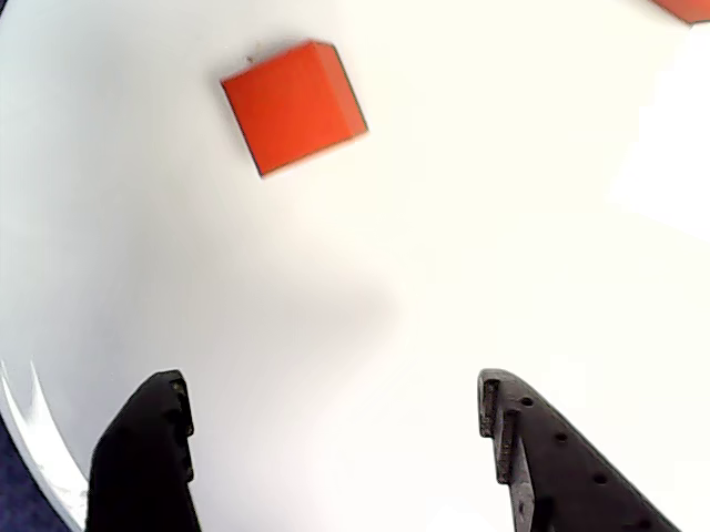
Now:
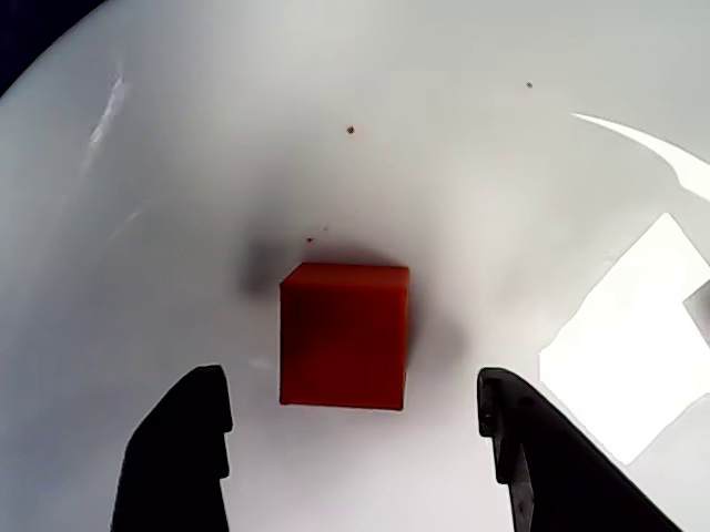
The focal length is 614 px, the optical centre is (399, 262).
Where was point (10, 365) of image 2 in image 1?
[90, 312]
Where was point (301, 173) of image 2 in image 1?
[249, 50]
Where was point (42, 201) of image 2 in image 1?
[76, 168]
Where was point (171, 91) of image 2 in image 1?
[140, 44]
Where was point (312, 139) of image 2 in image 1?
[248, 24]
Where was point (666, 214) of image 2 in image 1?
out of view
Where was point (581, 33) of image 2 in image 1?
out of view
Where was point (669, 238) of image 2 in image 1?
out of view
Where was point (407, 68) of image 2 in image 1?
out of view
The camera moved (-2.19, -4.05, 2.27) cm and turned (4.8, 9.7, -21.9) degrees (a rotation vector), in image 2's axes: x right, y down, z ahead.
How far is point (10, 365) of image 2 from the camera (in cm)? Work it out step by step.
Match in image 1: (90, 312)
Lens distortion: too large to triangulate
Depth by eye ≈ 12.6 cm
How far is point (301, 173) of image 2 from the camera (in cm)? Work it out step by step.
Match in image 1: (249, 50)
Lens distortion: too large to triangulate
Depth by eye ≈ 12.1 cm
